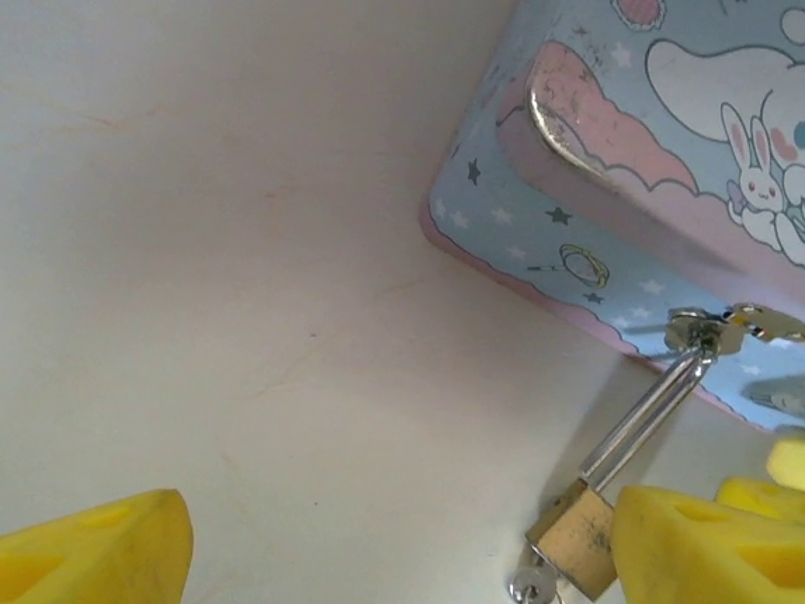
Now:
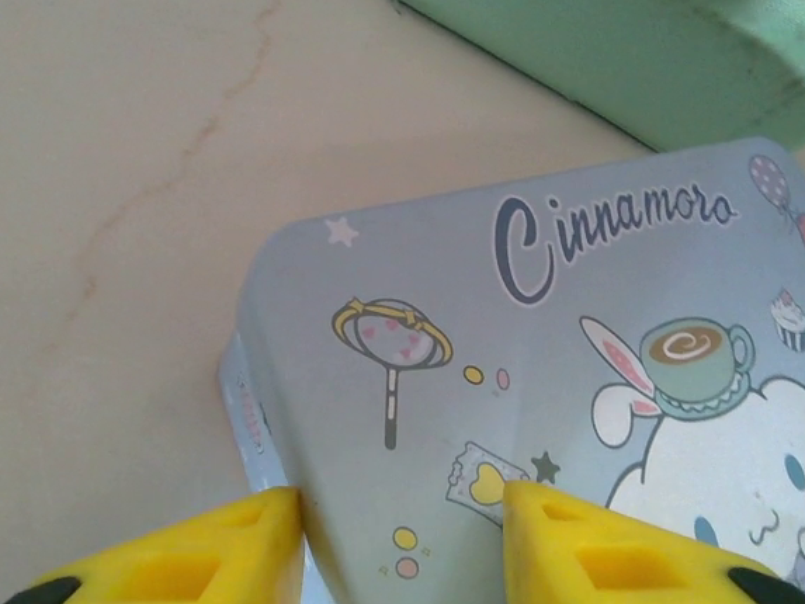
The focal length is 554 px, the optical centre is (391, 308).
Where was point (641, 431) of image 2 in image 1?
moved
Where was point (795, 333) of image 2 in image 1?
out of view
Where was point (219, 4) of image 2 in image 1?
out of view
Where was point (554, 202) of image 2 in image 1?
out of view
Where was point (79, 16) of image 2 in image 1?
out of view
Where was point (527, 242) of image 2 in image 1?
out of view
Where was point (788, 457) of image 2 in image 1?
out of view
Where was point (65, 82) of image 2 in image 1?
out of view
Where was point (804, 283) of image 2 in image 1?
out of view
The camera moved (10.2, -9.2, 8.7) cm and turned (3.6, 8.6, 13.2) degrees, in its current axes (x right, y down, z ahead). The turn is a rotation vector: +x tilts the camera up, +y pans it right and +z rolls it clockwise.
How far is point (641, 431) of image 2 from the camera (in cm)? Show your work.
Match in image 1: it moved, so can't triangulate
Depth by eye ≈ 11.5 cm
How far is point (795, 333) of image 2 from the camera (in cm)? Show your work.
Match in image 1: out of view, so can't triangulate
Depth by eye ≈ 14.6 cm
